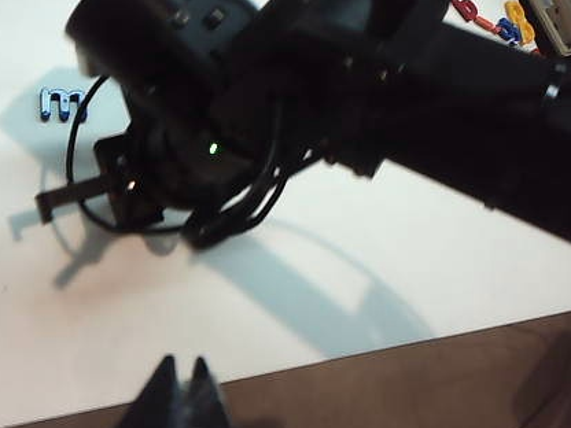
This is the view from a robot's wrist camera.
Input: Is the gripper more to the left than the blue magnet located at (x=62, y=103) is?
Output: No
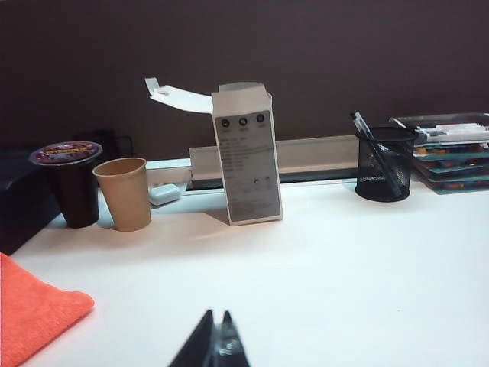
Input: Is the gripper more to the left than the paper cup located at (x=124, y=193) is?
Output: No
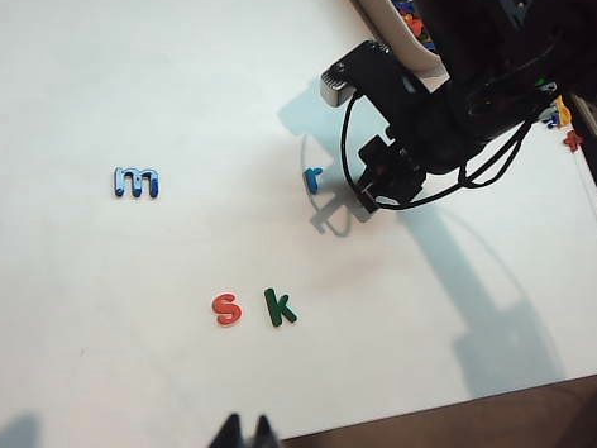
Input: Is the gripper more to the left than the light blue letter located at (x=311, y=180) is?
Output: Yes
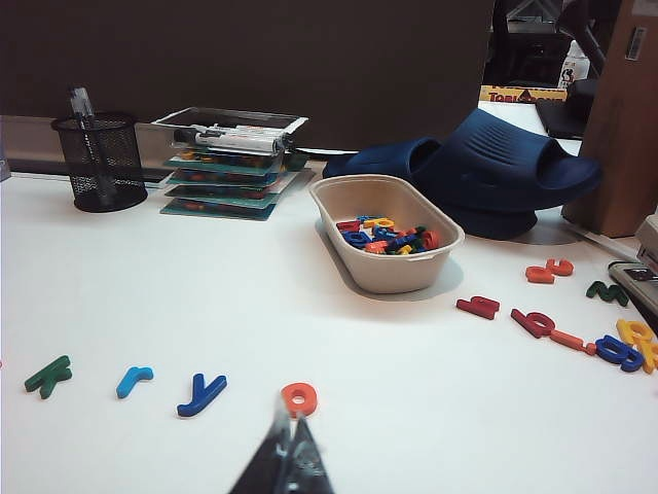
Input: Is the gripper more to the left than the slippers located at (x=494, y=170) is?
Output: Yes
